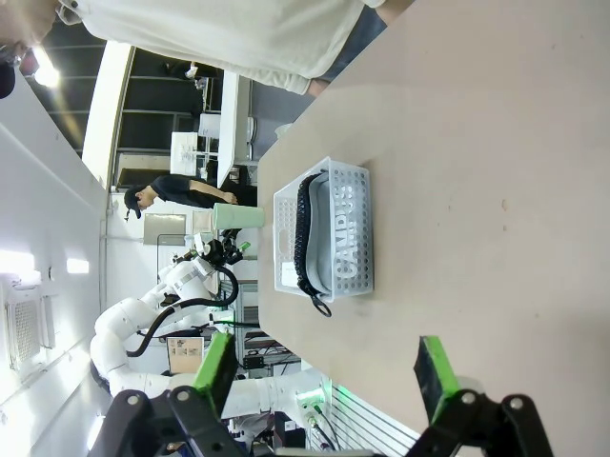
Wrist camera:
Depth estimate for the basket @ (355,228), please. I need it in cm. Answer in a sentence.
The basket @ (355,228) is at a depth of 50.8 cm.
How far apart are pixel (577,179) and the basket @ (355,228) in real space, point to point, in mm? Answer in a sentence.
distance from pixel (577,179) to the basket @ (355,228) is roughly 330 mm
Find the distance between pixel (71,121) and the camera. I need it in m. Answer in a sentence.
The range from the camera to pixel (71,121) is 4.040 m.
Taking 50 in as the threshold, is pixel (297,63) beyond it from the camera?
No.
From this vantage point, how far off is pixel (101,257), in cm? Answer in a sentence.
The distance from the camera to pixel (101,257) is 430.4 cm.
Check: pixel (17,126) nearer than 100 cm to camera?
No.
